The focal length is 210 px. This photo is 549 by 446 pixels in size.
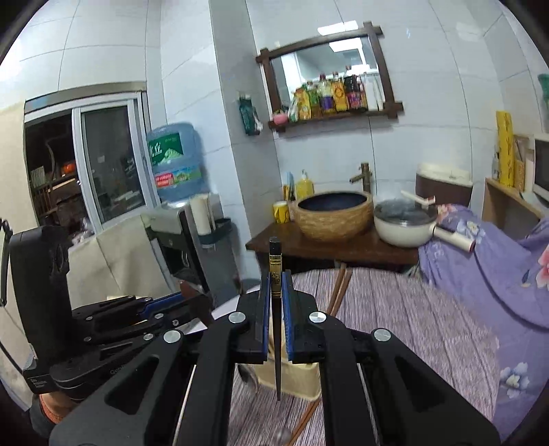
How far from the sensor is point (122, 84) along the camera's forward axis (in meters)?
0.791

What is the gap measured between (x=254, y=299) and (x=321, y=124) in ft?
3.885

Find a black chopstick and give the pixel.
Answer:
[276, 343]

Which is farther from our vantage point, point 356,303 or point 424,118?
point 424,118

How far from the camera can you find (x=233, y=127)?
3.122 feet

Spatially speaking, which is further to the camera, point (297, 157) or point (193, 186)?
point (297, 157)

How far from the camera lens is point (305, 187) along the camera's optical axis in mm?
1214

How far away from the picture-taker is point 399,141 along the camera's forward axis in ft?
2.996

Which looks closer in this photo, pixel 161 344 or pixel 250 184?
pixel 161 344

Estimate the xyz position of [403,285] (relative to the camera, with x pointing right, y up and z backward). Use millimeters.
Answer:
(384, -191, -525)

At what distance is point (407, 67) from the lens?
712mm

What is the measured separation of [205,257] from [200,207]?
0.282 metres

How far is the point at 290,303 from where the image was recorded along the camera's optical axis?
0.303 ft

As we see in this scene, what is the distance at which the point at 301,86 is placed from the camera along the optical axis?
3.229 ft

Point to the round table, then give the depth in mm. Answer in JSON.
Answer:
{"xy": [411, 325], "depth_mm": 382}

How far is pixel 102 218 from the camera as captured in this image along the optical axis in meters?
0.856

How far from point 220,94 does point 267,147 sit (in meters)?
0.439

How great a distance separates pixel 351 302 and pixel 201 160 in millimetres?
995

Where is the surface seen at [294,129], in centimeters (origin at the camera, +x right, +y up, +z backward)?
(12.3, 55.0, -117.6)
